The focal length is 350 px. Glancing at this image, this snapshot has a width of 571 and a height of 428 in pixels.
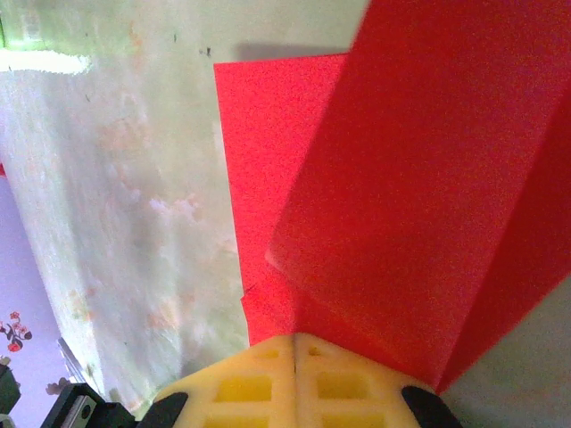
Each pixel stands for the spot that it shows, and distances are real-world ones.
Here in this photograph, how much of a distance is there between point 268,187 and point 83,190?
0.599ft

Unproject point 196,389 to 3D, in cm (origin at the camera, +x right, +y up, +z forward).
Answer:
(-1.7, -3.3, 6.5)

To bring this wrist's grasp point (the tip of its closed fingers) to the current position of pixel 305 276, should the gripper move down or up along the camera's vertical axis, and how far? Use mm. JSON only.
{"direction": "up", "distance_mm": 22}

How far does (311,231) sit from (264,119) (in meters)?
0.03

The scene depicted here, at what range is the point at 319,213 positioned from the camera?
72 mm

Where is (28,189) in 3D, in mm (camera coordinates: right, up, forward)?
(-294, 29, 389)

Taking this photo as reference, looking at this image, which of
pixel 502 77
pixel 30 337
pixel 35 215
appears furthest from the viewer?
pixel 30 337

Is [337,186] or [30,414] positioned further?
[30,414]

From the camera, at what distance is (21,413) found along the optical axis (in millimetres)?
606

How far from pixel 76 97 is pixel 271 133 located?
151 millimetres

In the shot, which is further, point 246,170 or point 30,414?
point 30,414

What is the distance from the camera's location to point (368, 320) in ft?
0.23

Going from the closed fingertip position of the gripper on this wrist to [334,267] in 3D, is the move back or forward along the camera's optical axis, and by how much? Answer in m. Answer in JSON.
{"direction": "back", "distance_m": 0.020}

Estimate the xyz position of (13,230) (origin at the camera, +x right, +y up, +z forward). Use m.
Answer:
(-0.461, -0.027, 0.577)

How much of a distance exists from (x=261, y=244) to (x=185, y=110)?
0.05 m

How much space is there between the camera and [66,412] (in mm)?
165

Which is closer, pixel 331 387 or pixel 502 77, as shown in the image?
pixel 502 77

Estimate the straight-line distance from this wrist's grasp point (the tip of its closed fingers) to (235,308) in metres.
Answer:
0.03

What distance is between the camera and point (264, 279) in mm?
93

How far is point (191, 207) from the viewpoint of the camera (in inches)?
4.64

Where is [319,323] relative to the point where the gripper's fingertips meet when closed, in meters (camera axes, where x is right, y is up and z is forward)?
(0.006, 0.011, -0.012)

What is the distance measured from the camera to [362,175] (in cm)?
6.2

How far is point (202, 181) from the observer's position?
0.11 metres

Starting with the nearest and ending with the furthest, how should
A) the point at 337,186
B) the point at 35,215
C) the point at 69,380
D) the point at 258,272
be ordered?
the point at 337,186
the point at 258,272
the point at 35,215
the point at 69,380

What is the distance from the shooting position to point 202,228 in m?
0.12
